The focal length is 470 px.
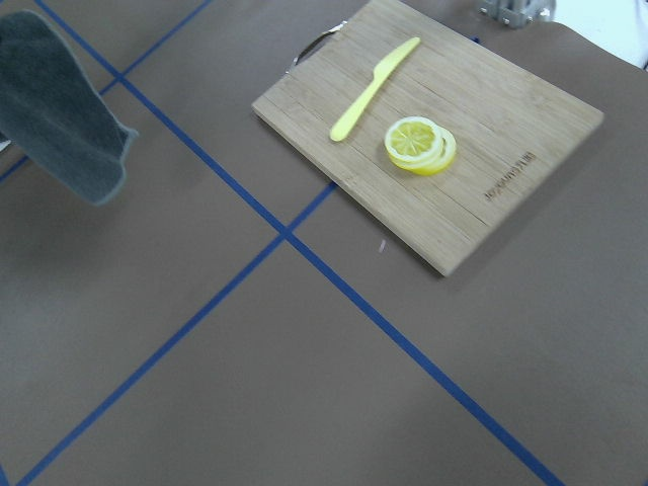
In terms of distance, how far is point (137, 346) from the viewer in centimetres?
51.5

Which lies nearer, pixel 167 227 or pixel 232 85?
pixel 167 227

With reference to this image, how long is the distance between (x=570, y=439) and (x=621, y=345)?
93mm

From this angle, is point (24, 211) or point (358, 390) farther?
point (24, 211)

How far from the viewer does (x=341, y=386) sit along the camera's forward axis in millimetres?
446

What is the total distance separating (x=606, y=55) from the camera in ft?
1.72

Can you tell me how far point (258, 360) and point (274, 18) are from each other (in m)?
0.49

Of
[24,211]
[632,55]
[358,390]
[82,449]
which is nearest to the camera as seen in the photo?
[358,390]

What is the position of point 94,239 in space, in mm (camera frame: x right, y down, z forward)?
(-291, -3, 592)

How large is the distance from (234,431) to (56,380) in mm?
226

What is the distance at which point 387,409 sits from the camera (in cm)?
42.8

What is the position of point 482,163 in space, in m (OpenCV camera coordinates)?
(0.165, -0.082, 0.491)

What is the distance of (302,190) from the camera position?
0.55 m

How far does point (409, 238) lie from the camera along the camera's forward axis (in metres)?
0.48

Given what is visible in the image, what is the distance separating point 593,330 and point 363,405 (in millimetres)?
216

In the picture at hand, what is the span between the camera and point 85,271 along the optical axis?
57.4 cm

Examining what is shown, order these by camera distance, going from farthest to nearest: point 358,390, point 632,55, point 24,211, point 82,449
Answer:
point 24,211 → point 632,55 → point 82,449 → point 358,390

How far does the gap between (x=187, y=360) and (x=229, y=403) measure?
6.8 centimetres

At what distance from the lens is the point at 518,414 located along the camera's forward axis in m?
0.40

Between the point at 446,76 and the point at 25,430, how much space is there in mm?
615

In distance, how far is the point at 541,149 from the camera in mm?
483

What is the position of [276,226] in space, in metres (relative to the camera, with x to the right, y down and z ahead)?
(-0.055, -0.017, 0.537)
